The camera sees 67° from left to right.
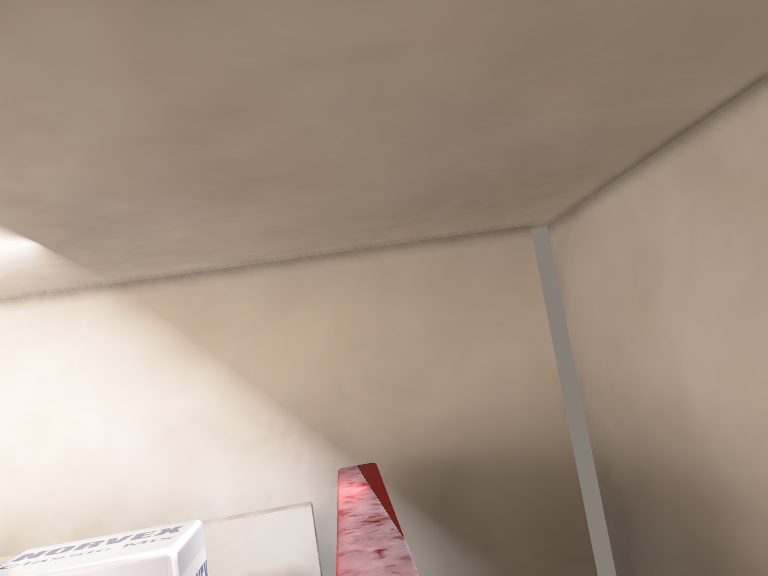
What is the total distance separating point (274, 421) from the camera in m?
1.699

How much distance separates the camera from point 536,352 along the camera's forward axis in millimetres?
1785

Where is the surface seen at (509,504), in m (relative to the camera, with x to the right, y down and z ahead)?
(0.370, 0.639, 1.717)

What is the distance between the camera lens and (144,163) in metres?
0.875

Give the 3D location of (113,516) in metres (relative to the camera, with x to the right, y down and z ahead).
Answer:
(-0.758, 0.641, 1.631)

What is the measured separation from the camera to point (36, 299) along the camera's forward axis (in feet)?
5.562

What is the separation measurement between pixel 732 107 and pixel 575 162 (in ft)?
0.988

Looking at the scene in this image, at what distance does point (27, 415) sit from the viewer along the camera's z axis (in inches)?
64.98

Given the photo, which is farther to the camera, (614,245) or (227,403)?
(227,403)

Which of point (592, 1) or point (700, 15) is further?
point (700, 15)

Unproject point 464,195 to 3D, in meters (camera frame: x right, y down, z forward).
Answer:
(0.187, -0.215, 1.353)

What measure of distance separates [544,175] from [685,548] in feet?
3.060

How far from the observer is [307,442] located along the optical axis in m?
1.698

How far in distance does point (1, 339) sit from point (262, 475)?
2.775 feet

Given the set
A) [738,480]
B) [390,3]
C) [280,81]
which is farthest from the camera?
[738,480]

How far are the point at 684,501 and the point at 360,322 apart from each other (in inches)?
37.48

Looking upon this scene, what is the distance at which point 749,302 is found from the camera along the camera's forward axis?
103.8 centimetres

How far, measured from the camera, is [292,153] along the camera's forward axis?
0.929m

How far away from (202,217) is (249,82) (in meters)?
0.561

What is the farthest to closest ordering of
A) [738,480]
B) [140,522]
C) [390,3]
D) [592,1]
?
[140,522] > [738,480] > [592,1] > [390,3]

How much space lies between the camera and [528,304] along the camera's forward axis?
5.917 feet

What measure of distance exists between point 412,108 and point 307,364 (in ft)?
3.455

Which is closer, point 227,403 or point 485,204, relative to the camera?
point 485,204
